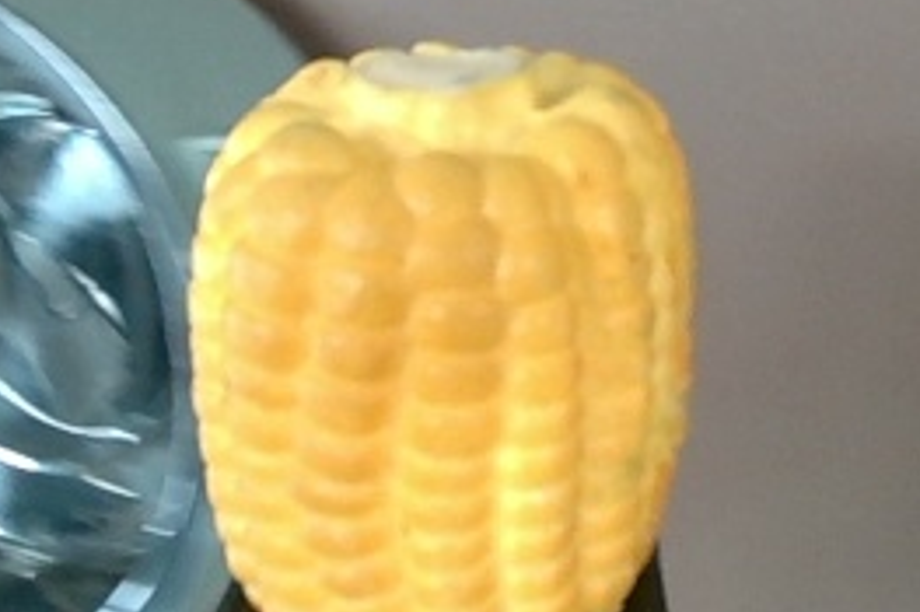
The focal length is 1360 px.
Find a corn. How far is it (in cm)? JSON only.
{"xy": [446, 253], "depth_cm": 11.6}
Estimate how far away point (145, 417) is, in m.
0.440
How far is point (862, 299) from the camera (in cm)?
43.9
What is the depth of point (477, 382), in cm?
11.7
